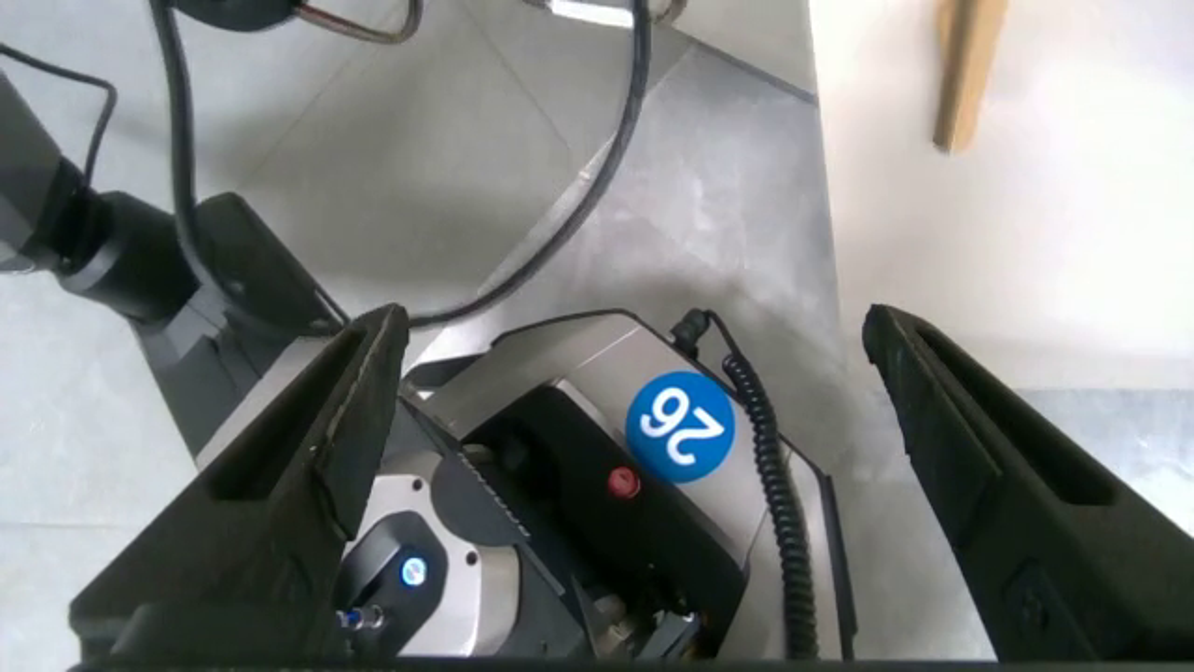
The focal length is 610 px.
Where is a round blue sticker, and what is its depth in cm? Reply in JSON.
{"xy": [681, 411], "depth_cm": 53.3}
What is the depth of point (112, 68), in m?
0.523
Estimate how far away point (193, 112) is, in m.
0.569
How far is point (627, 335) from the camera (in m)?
0.575
